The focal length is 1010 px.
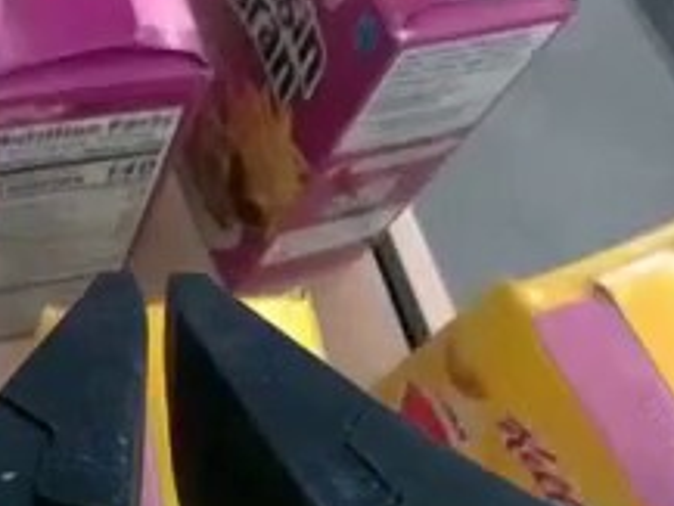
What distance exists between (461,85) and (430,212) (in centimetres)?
119.5

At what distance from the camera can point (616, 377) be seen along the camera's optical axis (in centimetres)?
16.9

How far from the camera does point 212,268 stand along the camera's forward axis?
0.29m

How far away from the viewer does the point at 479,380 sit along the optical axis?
18.6 cm

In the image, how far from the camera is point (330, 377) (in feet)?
0.27

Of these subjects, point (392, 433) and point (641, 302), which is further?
point (641, 302)

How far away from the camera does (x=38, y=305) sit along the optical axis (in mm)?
246

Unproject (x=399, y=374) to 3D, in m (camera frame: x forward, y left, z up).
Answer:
(0.211, -0.011, -0.023)

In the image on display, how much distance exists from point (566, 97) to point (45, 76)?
1.47 m

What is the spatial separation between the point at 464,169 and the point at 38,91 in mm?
1316

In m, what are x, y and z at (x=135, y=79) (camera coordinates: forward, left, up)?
(0.169, 0.034, 0.030)

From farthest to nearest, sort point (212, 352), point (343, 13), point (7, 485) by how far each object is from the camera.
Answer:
point (343, 13)
point (212, 352)
point (7, 485)

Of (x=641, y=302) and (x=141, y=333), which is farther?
(x=641, y=302)

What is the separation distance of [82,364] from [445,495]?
3.0 cm

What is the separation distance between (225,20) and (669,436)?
0.454 ft

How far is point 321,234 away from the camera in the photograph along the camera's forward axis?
26.7cm

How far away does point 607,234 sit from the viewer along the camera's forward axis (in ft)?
4.87

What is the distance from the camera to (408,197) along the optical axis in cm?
26.8

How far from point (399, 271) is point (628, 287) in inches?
6.09

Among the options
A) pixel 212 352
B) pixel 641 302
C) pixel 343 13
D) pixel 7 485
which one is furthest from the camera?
pixel 343 13

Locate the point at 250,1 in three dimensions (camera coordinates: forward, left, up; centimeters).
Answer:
(23.6, 2.0, 5.9)

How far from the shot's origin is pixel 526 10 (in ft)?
0.66
